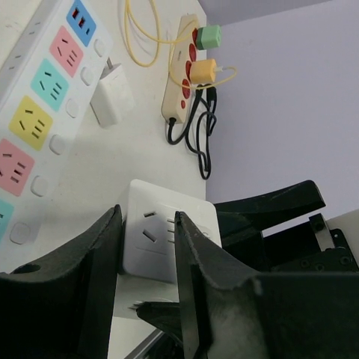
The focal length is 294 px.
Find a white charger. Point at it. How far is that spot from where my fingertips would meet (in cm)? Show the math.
Where the fingertips would meet: at (149, 216), depth ≈ 14.9 cm
White charger: at (114, 93), depth ≈ 33.8 cm
Ahead = object depth − fingertip depth = 33.8 − 14.9 = 18.9 cm
Right of the fingertips ≈ -4.9 cm
Down from the fingertips ≈ -11.9 cm
Distance = √(ahead² + right² + down²) = √(18.9² + (-4.9)² + (-11.9)²) = 22.9 cm
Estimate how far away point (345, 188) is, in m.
0.675
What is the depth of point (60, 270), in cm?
7.4
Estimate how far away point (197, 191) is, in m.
0.703
